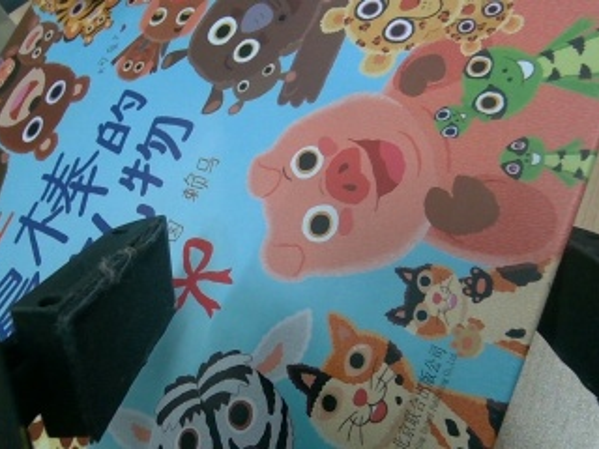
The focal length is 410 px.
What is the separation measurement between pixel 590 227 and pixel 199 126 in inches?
5.60

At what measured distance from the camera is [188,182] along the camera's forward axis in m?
0.113

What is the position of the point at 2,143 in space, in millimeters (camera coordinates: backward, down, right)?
(-178, -35, -128)

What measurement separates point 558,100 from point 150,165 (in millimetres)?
107

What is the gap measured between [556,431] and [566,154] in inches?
3.54

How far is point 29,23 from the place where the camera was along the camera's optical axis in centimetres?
20.2

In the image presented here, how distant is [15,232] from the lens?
0.148m

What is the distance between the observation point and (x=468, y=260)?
7.7cm

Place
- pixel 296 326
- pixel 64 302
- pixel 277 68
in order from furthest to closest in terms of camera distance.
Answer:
1. pixel 277 68
2. pixel 296 326
3. pixel 64 302

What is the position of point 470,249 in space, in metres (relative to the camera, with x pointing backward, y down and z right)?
(-0.078, 0.005, 0.033)

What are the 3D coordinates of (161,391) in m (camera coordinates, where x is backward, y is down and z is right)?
(-0.093, 0.038, -0.031)

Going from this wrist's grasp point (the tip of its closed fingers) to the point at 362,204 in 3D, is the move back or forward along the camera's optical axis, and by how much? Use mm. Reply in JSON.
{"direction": "back", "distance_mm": 24}

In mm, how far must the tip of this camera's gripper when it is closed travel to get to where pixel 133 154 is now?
74

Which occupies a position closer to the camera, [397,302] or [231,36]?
[397,302]

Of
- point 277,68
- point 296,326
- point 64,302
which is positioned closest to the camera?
point 64,302

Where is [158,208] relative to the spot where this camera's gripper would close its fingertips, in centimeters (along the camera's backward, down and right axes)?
(-0.2, -1.2, -5.2)

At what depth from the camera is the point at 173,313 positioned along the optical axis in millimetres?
93

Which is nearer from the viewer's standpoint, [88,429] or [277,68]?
[88,429]

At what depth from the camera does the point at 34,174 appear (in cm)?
15.8

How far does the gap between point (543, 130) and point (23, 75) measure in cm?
21.2

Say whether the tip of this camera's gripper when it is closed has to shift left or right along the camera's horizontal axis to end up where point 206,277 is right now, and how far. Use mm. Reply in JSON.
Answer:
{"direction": "left", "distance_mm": 35}

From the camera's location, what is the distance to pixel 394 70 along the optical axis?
0.095 meters

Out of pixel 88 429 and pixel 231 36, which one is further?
pixel 231 36

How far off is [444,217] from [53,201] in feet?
0.434

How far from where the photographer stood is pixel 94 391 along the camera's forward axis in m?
0.066

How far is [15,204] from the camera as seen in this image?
0.511 ft

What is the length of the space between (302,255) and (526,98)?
58 mm
